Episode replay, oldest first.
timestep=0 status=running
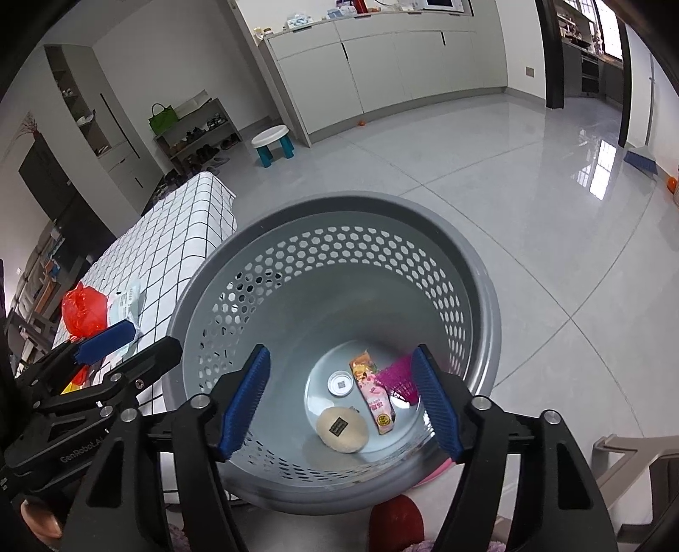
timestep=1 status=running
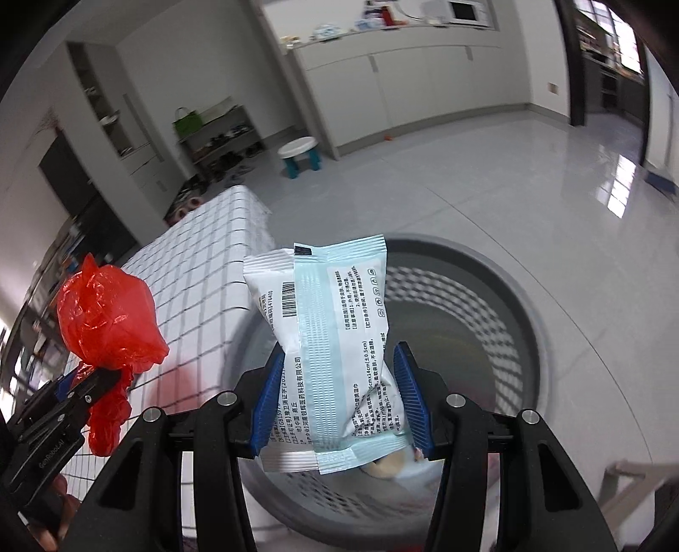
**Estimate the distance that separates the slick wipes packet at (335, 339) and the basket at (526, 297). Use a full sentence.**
Measured point to point, the slick wipes packet at (335, 339) and the basket at (526, 297) are 0.157 meters apart.

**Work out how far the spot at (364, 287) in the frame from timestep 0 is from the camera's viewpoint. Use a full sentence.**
From where the picture was taken, the spot at (364, 287) in the frame from timestep 0 is about 0.311 meters away.

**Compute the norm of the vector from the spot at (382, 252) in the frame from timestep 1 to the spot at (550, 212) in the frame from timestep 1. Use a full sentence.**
The real-world distance between the spot at (382, 252) in the frame from timestep 1 and the spot at (550, 212) in the frame from timestep 1 is approximately 1.088 meters.

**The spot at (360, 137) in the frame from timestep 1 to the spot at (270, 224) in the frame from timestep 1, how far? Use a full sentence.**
In the real scene, the spot at (360, 137) in the frame from timestep 1 and the spot at (270, 224) in the frame from timestep 1 are separated by 0.845 meters, point to point.

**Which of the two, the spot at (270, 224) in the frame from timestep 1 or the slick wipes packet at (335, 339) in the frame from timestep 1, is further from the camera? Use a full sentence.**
Out of the spot at (270, 224) in the frame from timestep 1 and the slick wipes packet at (335, 339) in the frame from timestep 1, the one further from the camera is the spot at (270, 224) in the frame from timestep 1.

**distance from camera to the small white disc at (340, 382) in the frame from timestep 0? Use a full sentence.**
The camera sees the small white disc at (340, 382) in the frame from timestep 0 at a depth of 0.390 meters.

